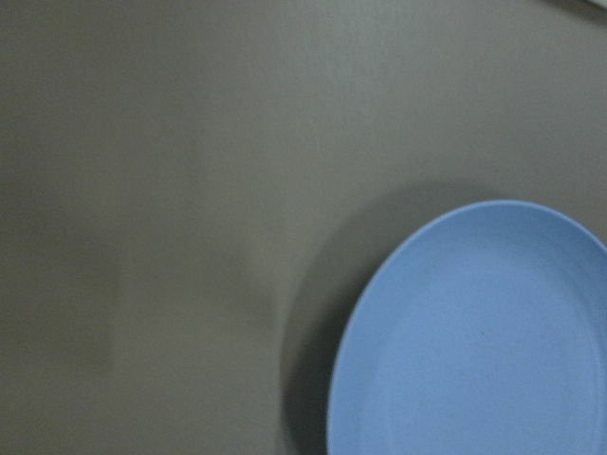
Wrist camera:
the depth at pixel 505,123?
26.8 centimeters
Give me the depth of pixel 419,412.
23.0 centimeters
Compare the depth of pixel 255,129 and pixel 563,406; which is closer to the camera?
Pixel 255,129
